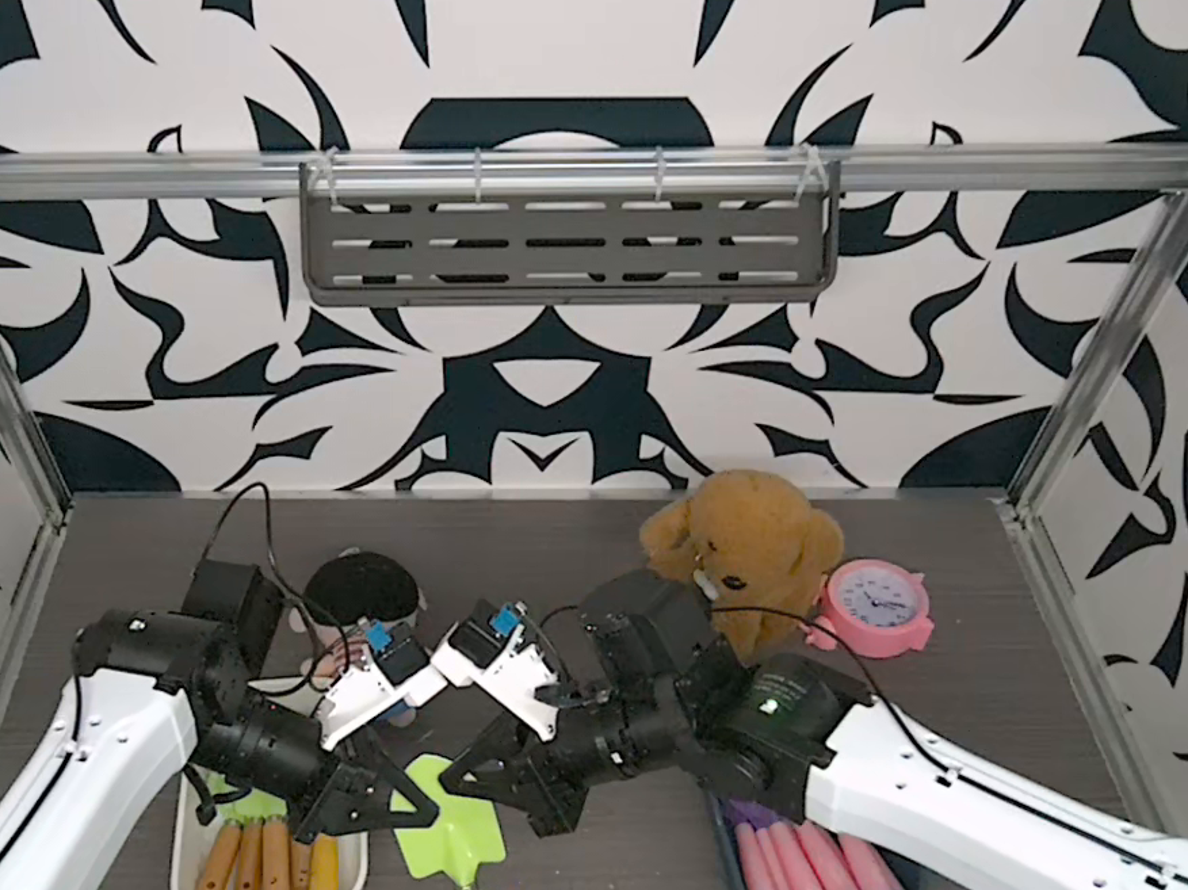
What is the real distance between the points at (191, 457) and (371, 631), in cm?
65.2
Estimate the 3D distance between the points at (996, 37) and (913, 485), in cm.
52.6
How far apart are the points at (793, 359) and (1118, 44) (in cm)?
39.4
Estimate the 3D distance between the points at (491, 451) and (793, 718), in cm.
73.7
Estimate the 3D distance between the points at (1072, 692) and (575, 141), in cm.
75.4
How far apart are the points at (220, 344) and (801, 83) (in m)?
0.63
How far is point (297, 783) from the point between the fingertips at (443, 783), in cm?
10.6
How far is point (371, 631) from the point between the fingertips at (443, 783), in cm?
12.5
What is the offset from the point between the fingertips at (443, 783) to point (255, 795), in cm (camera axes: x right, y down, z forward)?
-12.4, 0.3, -3.1
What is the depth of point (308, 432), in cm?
119.8
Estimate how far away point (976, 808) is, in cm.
50.3
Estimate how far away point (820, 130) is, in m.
0.93
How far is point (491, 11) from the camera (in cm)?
85.2
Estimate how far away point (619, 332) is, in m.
1.11
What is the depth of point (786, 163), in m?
0.96
